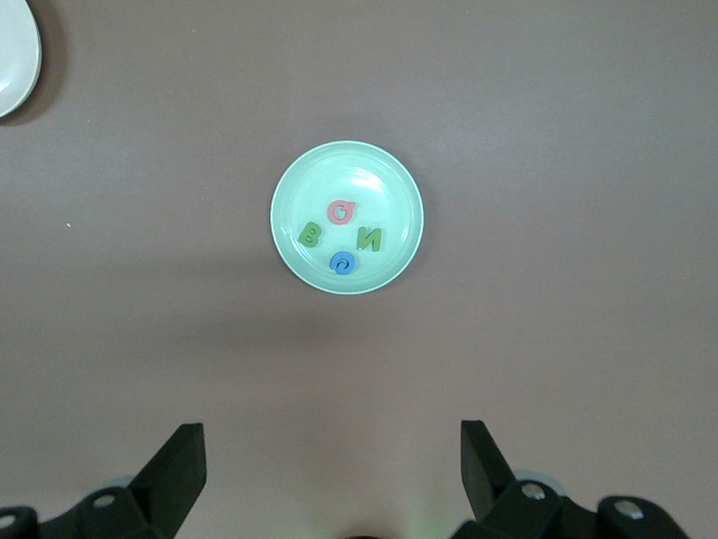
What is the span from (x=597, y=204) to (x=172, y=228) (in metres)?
0.575

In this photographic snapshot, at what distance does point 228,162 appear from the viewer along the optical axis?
577 mm

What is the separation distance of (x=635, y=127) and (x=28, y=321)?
88.0 centimetres

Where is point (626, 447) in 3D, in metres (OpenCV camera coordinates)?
(0.392, 0.260, 0.635)

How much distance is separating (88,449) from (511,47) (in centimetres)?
83.3

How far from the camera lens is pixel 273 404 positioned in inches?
25.16

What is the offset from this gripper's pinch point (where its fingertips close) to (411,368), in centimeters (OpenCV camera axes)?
(8.2, 8.0, 45.8)

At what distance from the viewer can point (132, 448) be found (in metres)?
0.659

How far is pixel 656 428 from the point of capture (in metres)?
0.628

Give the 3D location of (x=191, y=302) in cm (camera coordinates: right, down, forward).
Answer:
(-24.1, 4.4, 61.4)

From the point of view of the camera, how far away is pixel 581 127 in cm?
55.5

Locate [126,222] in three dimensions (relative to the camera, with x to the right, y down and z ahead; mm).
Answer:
(-325, -67, 596)

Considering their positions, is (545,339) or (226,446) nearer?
(545,339)

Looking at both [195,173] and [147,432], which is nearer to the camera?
[195,173]

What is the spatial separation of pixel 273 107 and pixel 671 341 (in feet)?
2.079

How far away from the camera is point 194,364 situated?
63.1 cm

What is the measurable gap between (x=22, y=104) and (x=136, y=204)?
0.631 ft

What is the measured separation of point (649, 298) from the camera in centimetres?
59.3

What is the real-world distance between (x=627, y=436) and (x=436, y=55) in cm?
60.0

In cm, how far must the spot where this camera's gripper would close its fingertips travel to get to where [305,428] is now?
51.6

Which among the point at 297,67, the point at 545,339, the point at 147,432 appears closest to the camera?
the point at 297,67

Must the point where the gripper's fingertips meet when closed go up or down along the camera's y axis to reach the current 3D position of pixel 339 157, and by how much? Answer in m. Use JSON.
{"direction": "up", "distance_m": 0.206}

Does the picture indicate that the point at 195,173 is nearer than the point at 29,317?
Yes

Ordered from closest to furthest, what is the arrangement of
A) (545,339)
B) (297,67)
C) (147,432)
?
1. (297,67)
2. (545,339)
3. (147,432)

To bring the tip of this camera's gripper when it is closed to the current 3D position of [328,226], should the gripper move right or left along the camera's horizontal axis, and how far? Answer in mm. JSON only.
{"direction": "left", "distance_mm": 34}

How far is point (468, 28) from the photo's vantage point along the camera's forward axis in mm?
538

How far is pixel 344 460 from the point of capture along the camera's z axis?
2.140 ft
